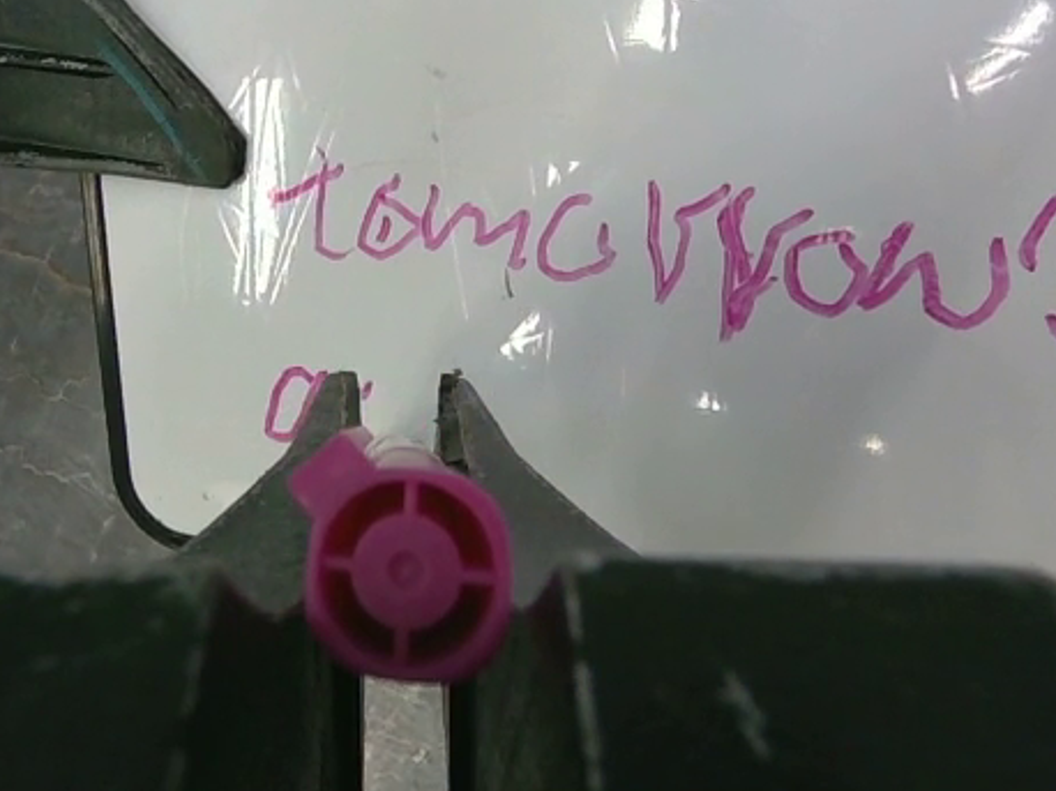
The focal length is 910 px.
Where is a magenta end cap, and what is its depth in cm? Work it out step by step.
Pixel: (409, 573)
Edge pixels: (310, 555), (510, 555)
Size in pixels = 510 - 310 = 200 px
Actual size ≈ 1.4 cm
Depth = focal length · actual size / size in pixels = 910 · 1.4 / 200 = 6.4 cm
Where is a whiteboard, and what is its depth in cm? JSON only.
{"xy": [685, 88], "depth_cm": 17.4}
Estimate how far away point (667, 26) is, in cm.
17.2
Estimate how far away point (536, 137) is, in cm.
18.7
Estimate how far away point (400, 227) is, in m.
0.202
